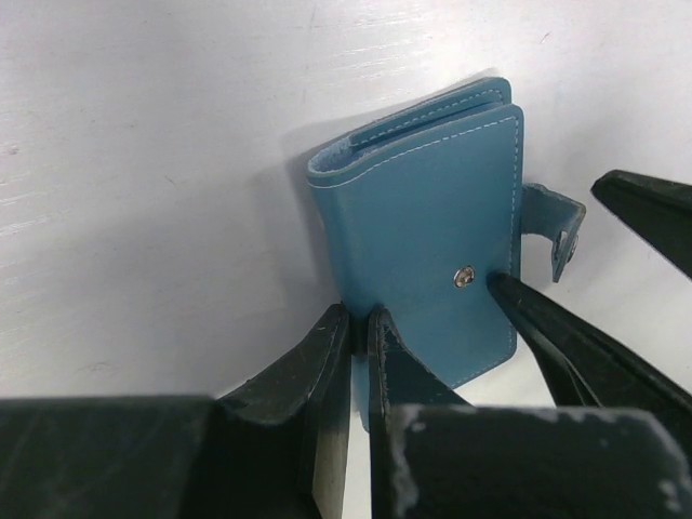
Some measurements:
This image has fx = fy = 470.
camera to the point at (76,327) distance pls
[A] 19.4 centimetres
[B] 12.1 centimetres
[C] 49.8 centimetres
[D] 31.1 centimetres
B

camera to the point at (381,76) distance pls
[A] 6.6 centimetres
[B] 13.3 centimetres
B

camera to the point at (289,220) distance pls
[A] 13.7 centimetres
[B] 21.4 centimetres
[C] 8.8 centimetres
A

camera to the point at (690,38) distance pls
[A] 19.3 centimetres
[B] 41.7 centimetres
A

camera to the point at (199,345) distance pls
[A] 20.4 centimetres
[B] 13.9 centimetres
B

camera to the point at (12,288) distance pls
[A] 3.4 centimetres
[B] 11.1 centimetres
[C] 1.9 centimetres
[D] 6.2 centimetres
B

